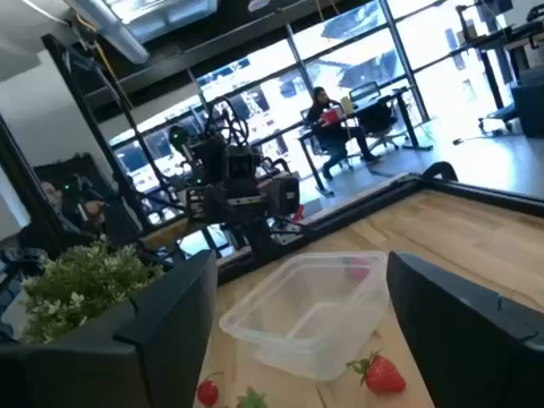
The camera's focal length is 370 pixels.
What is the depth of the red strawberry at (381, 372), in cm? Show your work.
Real span ≈ 3.0 cm
Edge pixels: (366, 383), (393, 364)
Apparent span = √((393 - 366)² + (383 - 364)²) = 33 px
Distance = focal length · real span / apparent span = 370 · 3.0 / 33 = 33.6 cm
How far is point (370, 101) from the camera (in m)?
4.42
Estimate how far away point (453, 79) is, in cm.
436.6
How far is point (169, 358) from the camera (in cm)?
6.8
